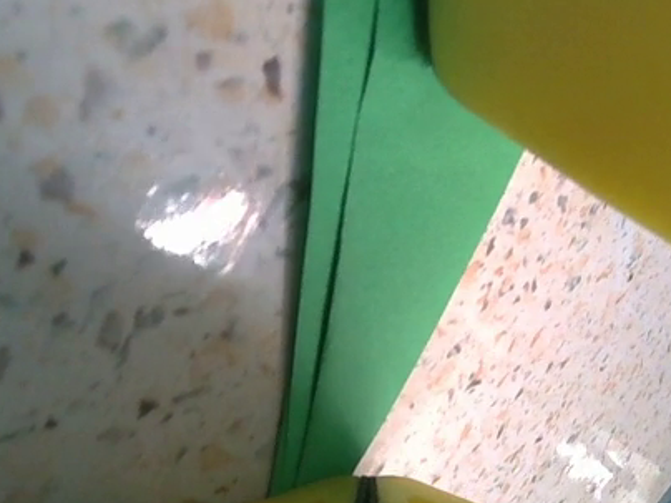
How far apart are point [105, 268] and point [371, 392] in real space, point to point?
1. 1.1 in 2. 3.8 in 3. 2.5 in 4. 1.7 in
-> 4
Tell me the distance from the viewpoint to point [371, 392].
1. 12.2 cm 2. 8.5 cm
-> 2
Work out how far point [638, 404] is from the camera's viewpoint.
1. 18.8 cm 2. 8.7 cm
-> 1
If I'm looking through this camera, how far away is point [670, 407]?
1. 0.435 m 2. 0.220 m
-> 2
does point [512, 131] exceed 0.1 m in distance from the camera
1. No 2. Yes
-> 1
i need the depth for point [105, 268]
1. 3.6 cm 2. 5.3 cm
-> 2
